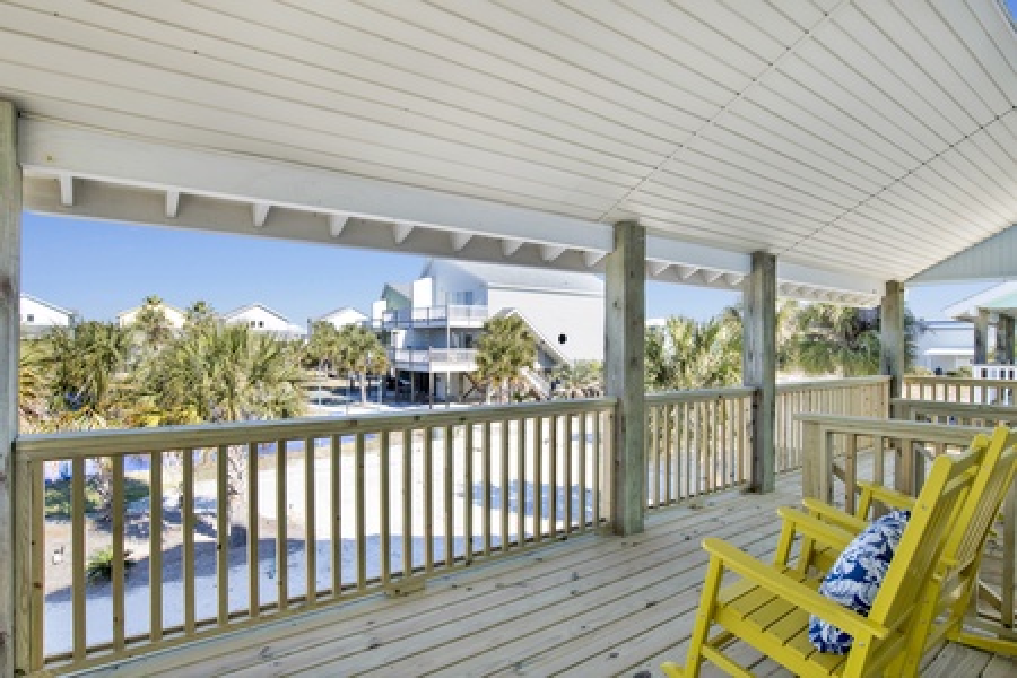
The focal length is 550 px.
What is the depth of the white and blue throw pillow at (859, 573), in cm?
145.4
